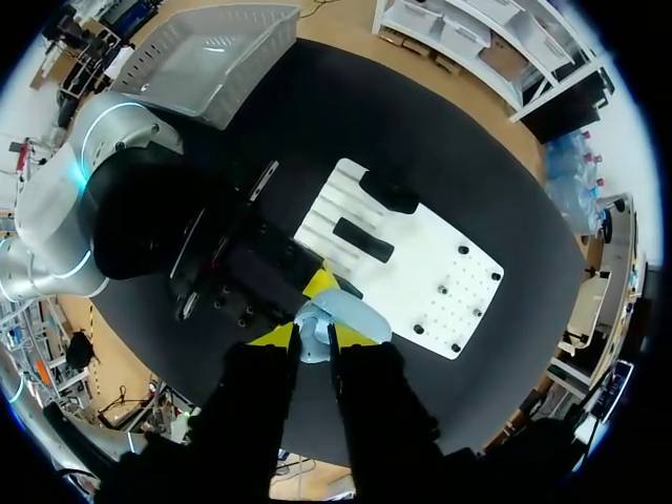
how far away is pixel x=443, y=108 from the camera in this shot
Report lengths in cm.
25.8 cm.
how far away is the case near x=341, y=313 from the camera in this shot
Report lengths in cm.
10.8 cm.
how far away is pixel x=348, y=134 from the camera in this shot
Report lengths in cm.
26.3 cm.
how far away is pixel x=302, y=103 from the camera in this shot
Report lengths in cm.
26.3 cm.
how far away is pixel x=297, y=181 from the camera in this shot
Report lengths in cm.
26.6 cm.
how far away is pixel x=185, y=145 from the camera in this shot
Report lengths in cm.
26.7 cm.
